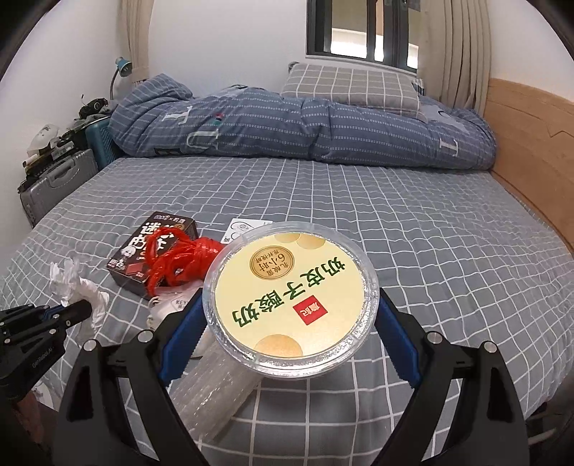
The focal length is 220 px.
<question>Is the sealed yogurt cup near (290, 297) further back in the scene than the spot at pixel (196, 274)?
[A] Yes
[B] No</question>
<answer>B</answer>
<question>Of the spot at pixel (296, 47) and the spot at pixel (235, 163), which lies nearer to the camera?
[A] the spot at pixel (296, 47)
[B] the spot at pixel (235, 163)</question>
<answer>B</answer>
<question>What is the distance between the camera and the spot at pixel (307, 299)?
[A] 23 millimetres
[B] 95 millimetres
[C] 46 millimetres</question>
<answer>B</answer>
<question>Depth of the spot at pixel (347, 150) minus depth of the spot at pixel (221, 379)?
[A] 292 millimetres
[B] 1038 millimetres
[C] 551 millimetres</question>
<answer>C</answer>
<question>For this image, is the spot at pixel (255, 270) less than 300 millimetres away from the camera?
[A] Yes
[B] No</question>
<answer>A</answer>
<question>How far is the sealed yogurt cup near (290, 297) from the spot at pixel (296, 47)?
[A] 599 millimetres
[B] 2688 millimetres
[C] 1269 millimetres</question>
<answer>C</answer>
